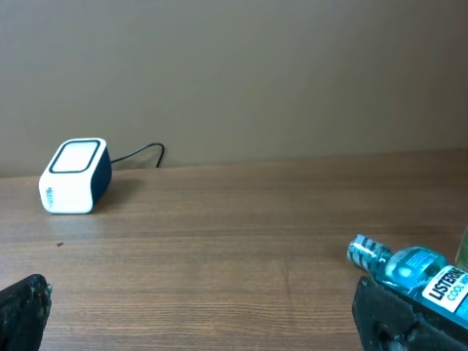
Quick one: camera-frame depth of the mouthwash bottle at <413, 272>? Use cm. roughly 27.7 cm
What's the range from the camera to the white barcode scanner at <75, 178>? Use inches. roughly 19.2 in
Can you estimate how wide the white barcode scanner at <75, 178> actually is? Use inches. roughly 4.3 in
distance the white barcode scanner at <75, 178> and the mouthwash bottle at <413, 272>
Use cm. roughly 44.3 cm
